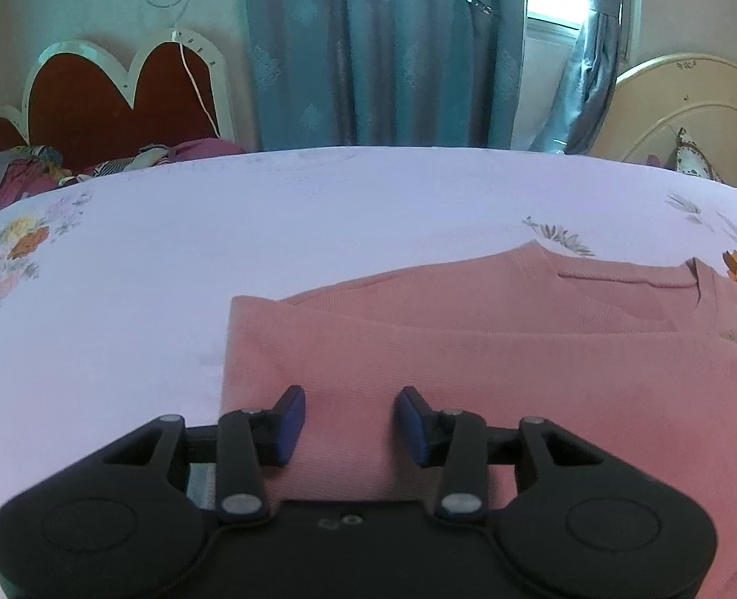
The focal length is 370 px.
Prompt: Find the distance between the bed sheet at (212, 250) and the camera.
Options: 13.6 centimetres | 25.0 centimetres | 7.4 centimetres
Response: 25.0 centimetres

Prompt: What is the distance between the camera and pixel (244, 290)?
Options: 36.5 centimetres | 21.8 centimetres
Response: 21.8 centimetres

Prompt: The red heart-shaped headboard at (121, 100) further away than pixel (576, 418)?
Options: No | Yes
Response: Yes

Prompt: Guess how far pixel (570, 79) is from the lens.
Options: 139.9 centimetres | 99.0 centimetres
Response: 99.0 centimetres

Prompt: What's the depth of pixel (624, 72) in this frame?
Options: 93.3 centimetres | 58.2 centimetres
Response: 93.3 centimetres

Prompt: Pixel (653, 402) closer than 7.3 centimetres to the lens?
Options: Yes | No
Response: No

